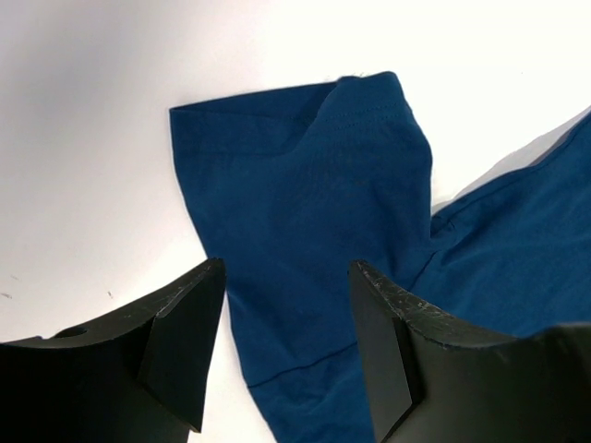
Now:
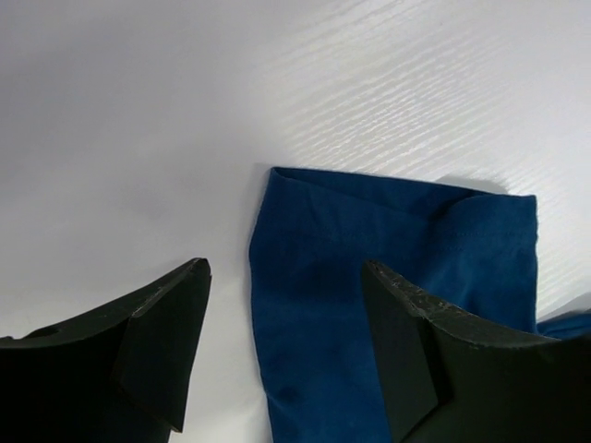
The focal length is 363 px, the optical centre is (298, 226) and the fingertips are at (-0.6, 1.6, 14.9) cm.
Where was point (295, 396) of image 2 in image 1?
[246, 289]
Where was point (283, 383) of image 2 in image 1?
[237, 279]
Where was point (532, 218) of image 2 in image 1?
[390, 90]
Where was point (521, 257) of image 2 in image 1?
[394, 129]
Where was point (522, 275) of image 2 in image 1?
[412, 149]
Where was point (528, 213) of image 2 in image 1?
[382, 87]
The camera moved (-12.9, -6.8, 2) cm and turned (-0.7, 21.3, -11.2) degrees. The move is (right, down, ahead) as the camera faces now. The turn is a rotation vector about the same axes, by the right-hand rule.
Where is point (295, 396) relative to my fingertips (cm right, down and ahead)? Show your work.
Same point in image 1: (246, 289)
Lens distortion: small
With the camera's turn undone = (246, 289) rotated by (0.7, -21.3, 11.2) degrees = (81, 266)
Disparity in x = 81 − 295 = -214 px
Pixels from centre = 81 − 298 = -217 px
Depth = (focal length × move right − pixels from centre × move ahead) ÷ disparity = (363 × (-12.9) − (-217) × 2) ÷ (-214) = (-4682.7 − (-434)) ÷ (-214) = -4248.7 ÷ (-214) = 19.9 cm
Right of the camera = (x − centre x) × depth ÷ focal length = (295 − 298) × 19.9 ÷ 363 = -0.2 cm
Down from the camera = (y − centre y) × depth ÷ focal length = (396 − 226) × 19.9 ÷ 363 = 9.3 cm
Offset = (right, down, depth) − fingertips = (-0.2, 9.3, 19.9) − (-0.6, 1.6, 14.9) = (0.4, 7.7, 5.0) cm
Between the fingers? no
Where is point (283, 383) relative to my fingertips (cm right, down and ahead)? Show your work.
Same point in image 1: (237, 279)
Lens distortion: small
With the camera's turn undone = (237, 279) rotated by (0.7, -21.3, 11.2) degrees = (72, 253)
Disparity in x = 72 − 283 = -211 px
Pixels from centre = 72 − 298 = -226 px
Depth = (focal length × move right − pixels from centre × move ahead) ÷ disparity = (363 × (-12.9) − (-226) × 2) ÷ (-211) = (-4682.7 − (-452)) ÷ (-211) = -4230.7 ÷ (-211) = 20.1 cm
Right of the camera = (x − centre x) × depth ÷ focal length = (283 − 298) × 20.1 ÷ 363 = -0.8 cm
Down from the camera = (y − centre y) × depth ÷ focal length = (383 − 226) × 20.1 ÷ 363 = 8.7 cm
Offset = (right, down, depth) − fingertips = (-0.8, 8.7, 20.1) − (-0.6, 1.6, 14.9) = (-0.2, 7.1, 5.2) cm
Between the fingers? no
